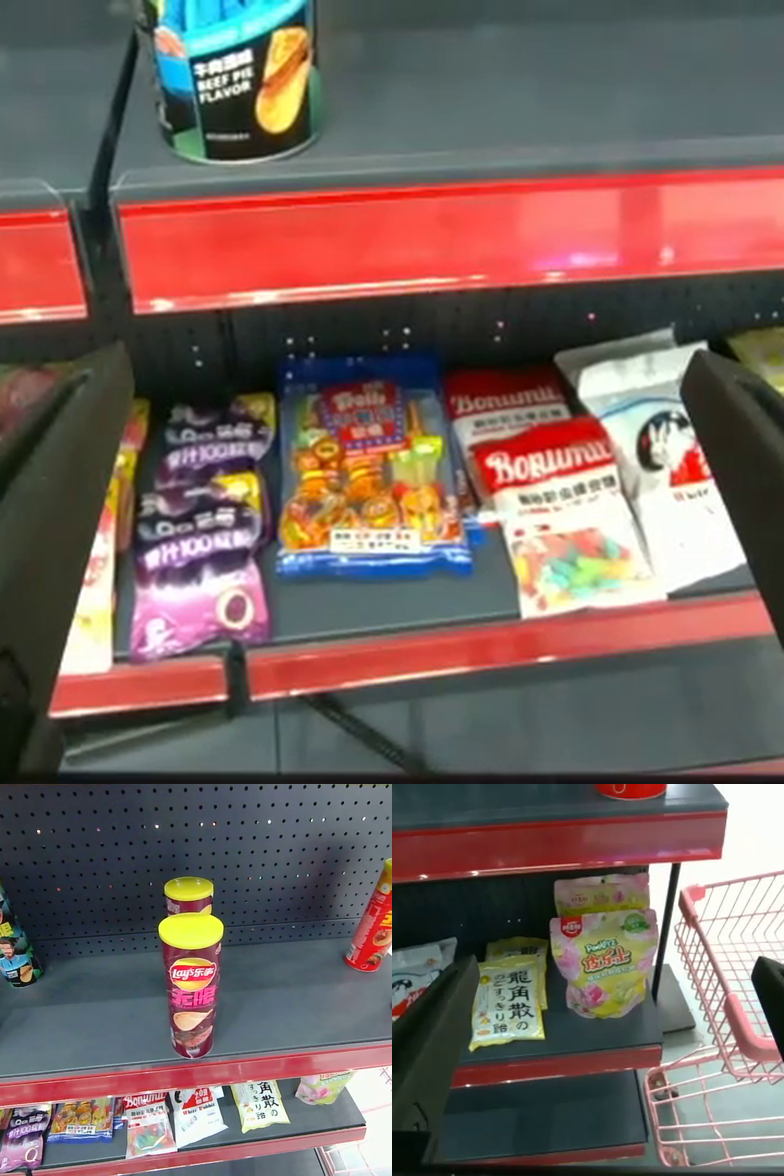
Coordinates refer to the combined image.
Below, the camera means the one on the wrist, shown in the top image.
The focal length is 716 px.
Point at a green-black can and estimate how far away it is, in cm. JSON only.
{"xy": [231, 77], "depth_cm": 24.6}
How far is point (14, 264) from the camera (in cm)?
26.0
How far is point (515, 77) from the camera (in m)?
0.320
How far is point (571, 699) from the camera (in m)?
0.924
